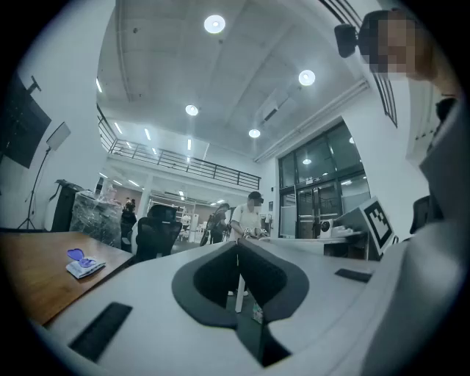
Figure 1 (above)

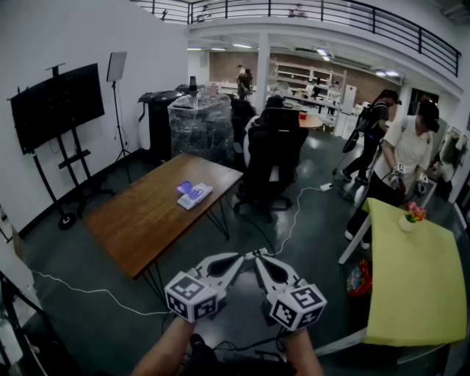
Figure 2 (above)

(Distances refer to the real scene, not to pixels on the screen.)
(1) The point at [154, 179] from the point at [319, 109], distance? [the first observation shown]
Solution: 7.09 m
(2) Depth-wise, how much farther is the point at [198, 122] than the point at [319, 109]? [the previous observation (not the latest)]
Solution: 1.80 m
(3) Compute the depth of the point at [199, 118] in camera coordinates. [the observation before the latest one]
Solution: 4.77 m
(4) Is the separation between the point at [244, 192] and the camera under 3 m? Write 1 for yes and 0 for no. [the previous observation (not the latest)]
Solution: 0
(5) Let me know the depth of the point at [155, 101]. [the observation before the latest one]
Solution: 3.77 m
